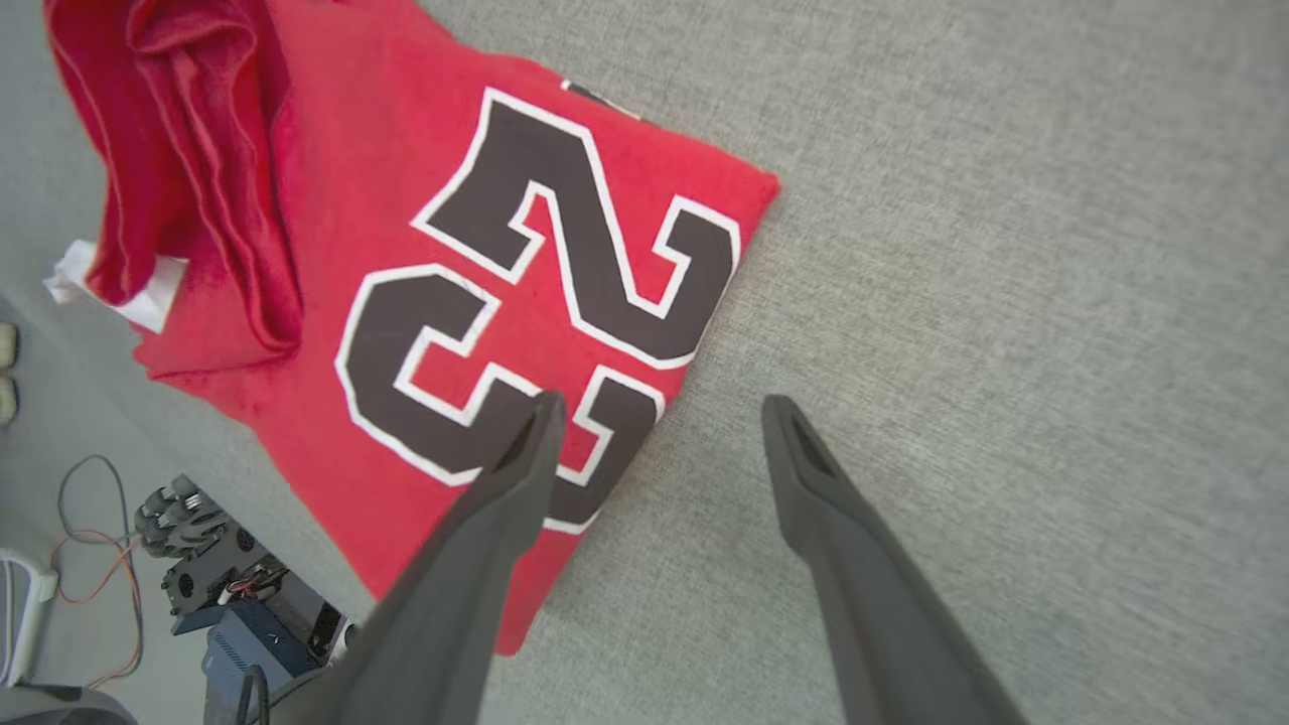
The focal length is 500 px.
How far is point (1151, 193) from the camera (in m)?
0.107
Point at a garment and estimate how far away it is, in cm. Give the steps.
Location: (471, 245)
Endpoints: (109, 166), (654, 422)
Size in the image = √((654 − 109)² + (422 − 166)²) = 602 px
Physical size ≈ 15.8 cm
Depth = focal length × physical size / size in the image = 500 × 15.8 / 602 = 13.1 cm
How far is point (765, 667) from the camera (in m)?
0.135
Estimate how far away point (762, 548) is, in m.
0.133
